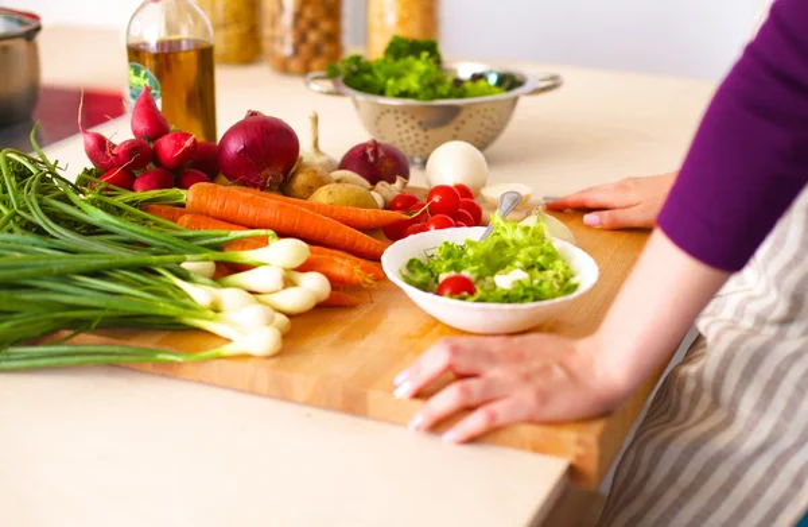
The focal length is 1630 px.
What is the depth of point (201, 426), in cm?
127.9
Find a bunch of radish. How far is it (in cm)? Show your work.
Position in the image: (151, 152)
Edges: (84, 142), (217, 163)
Apparent size = √((217 − 84)² + (163 − 142)²) = 135 px
Physical size ≈ 13.0 cm
Depth = focal length × physical size ÷ apparent size = 1630 × 13.0 ÷ 135 = 157.0 cm
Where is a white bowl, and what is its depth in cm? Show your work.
Position in the image: (484, 310)
Edges: (384, 270), (586, 291)
Apparent size = √((586 − 384)² + (291 − 270)²) = 203 px
Physical size ≈ 17.1 cm
Depth = focal length × physical size ÷ apparent size = 1630 × 17.1 ÷ 203 = 137.3 cm
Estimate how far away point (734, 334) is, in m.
1.40
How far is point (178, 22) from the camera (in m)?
1.81
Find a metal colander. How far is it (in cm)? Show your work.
Position in the image: (441, 113)
Edges: (311, 89), (562, 81)
Apparent size = √((562 − 311)² + (89 − 81)²) = 251 px
Physical size ≈ 29.0 cm
Depth = focal length × physical size ÷ apparent size = 1630 × 29.0 ÷ 251 = 188.3 cm
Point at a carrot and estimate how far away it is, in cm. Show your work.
Position in the image: (280, 219)
Edges: (189, 192), (385, 248)
Apparent size = √((385 − 189)² + (248 − 192)²) = 204 px
Physical size ≈ 18.9 cm
Depth = focal length × physical size ÷ apparent size = 1630 × 18.9 ÷ 204 = 151.0 cm
